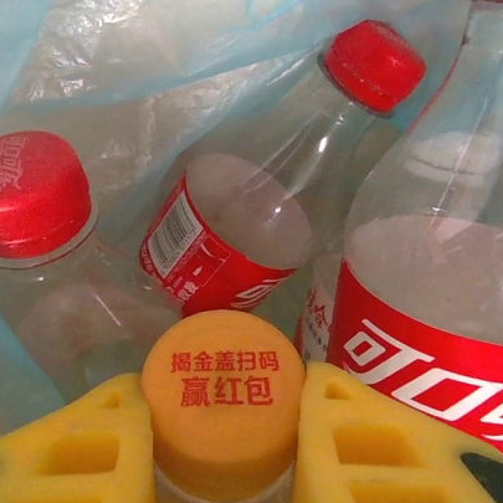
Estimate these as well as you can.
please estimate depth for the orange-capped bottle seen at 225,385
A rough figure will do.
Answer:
0.08m
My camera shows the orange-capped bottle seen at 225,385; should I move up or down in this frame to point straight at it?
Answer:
up
